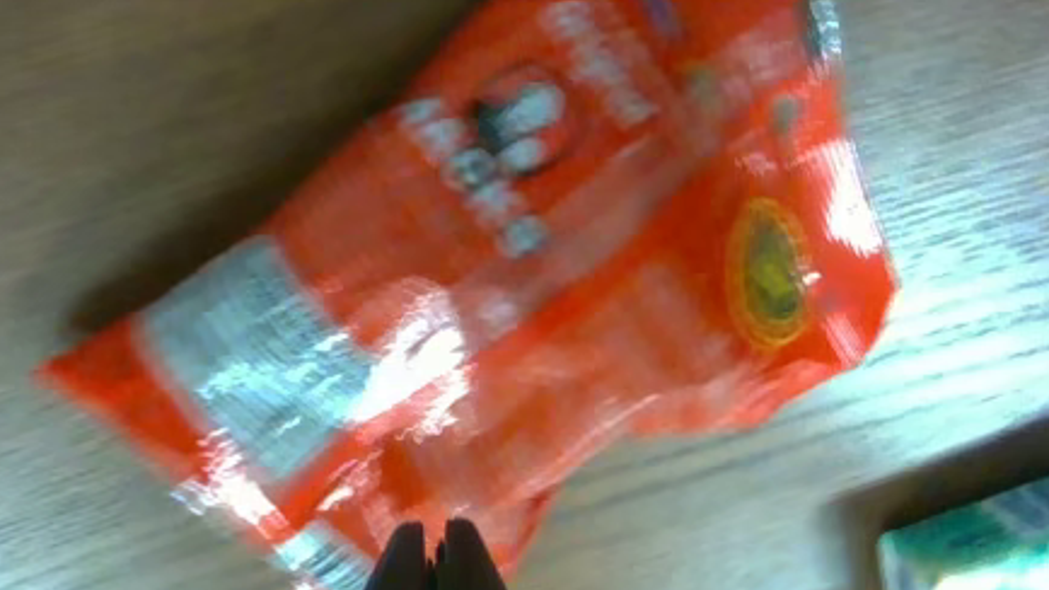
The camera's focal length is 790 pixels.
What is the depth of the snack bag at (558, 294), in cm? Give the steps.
Physical size: about 8.4 cm
Edge pixels: (392, 110), (681, 431)
Size in the image = sqrt((681 - 392)^2 + (431 - 110)^2) = 432 px
Distance = focal length * physical size / size in the image = 790 * 8.4 / 432 = 15.4 cm
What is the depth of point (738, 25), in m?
0.14
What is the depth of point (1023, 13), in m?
0.17
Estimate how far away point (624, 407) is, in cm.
15.2
